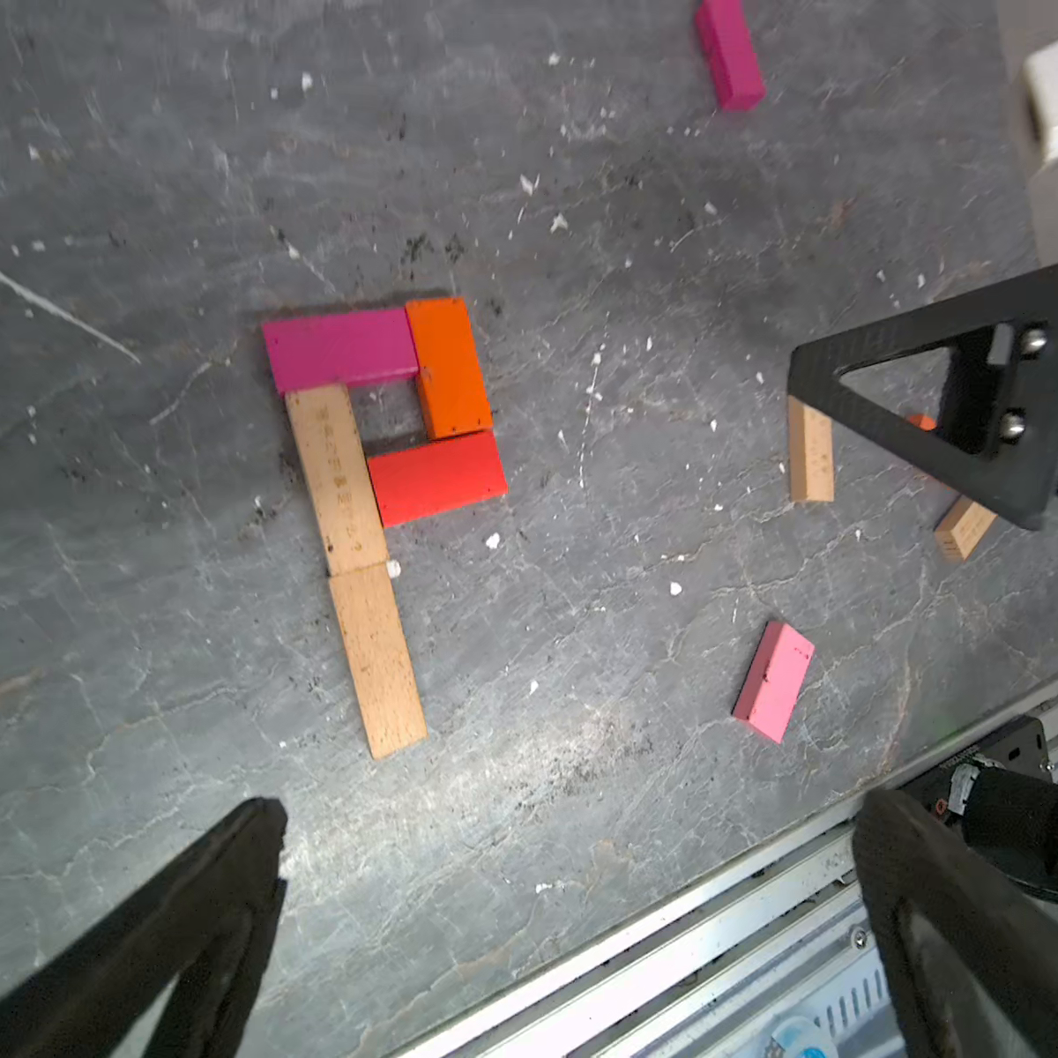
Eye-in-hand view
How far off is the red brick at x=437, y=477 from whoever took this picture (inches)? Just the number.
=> 10.7
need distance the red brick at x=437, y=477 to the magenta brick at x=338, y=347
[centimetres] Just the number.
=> 6.7
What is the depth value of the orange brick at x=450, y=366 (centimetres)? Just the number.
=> 27.8
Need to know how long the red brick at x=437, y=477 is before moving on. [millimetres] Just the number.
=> 59
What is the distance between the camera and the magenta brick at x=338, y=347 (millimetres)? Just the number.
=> 257
